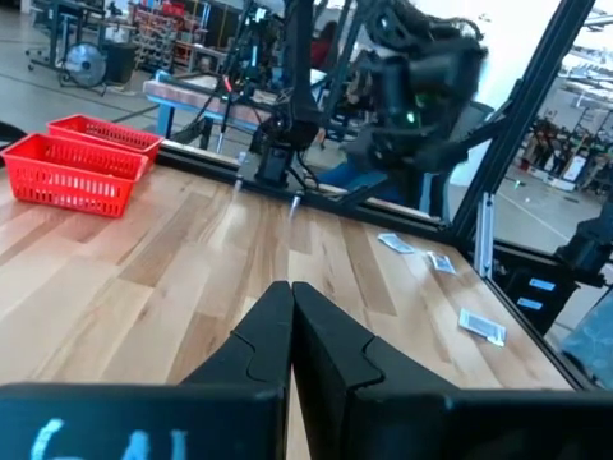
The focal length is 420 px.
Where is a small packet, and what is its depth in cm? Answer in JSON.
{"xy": [473, 321], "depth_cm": 52.9}
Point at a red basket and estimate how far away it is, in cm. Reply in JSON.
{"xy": [72, 174], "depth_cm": 48.4}
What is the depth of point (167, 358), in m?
0.331
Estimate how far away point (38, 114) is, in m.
3.333
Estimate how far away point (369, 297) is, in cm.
51.6
